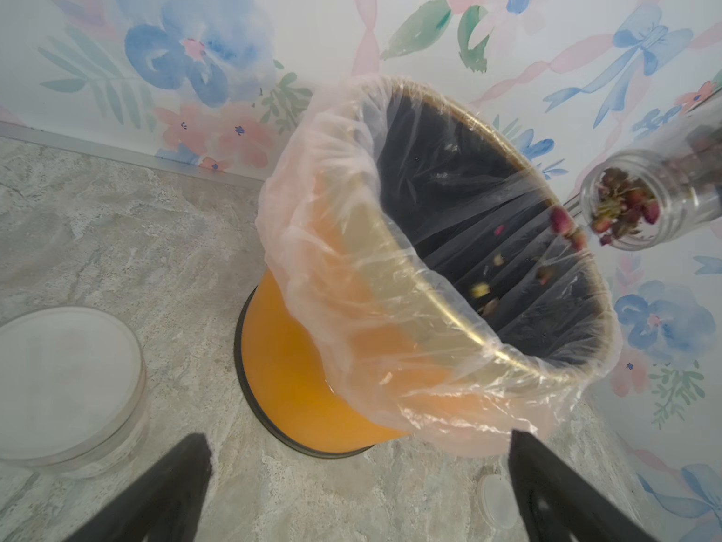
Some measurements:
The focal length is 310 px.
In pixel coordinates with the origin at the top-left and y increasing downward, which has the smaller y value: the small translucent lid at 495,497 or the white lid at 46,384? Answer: the white lid
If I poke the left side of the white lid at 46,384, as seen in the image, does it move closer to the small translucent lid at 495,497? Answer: yes
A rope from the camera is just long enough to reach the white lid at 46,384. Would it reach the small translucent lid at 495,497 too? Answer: no
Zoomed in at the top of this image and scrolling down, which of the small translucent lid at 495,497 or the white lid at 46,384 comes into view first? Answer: the white lid
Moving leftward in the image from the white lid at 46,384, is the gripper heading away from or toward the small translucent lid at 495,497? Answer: away from
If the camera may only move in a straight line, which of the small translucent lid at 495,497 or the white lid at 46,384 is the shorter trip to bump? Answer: the white lid
